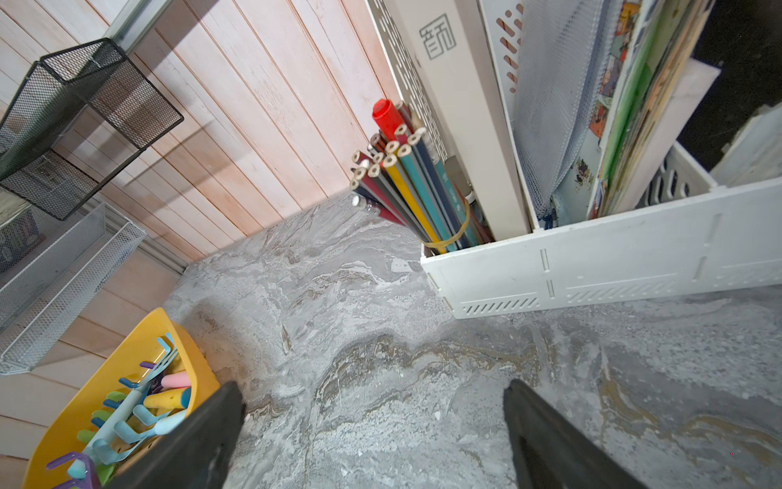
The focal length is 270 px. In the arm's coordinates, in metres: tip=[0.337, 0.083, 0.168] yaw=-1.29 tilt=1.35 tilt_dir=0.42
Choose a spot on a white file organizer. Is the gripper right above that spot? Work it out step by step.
White file organizer: at (592, 271)
Where the gripper would land: (497, 482)
Gap right in the image ≈ 0.107 m
Gap up in the image ≈ 0.094 m
Image right, in the arm's axes = (cos(yaw), sin(yaw)) = (cos(-1.29), sin(-1.29)) = (0.277, -0.961)
Image up, in the arm's axes = (-sin(yaw), cos(yaw)) = (0.961, 0.277)
Move = gap right × image right + gap up × image up = 0.107 × (0.277, -0.961) + 0.094 × (0.961, 0.277) = (0.120, -0.077) m
Target = tip + move = (0.337, 0.083) + (0.120, -0.077) = (0.457, 0.006) m
Distance to move = √(0.120² + (-0.077)²) = 0.143 m
Lined up (within 0.02 m)? 0.143 ≥ 0.02, so no
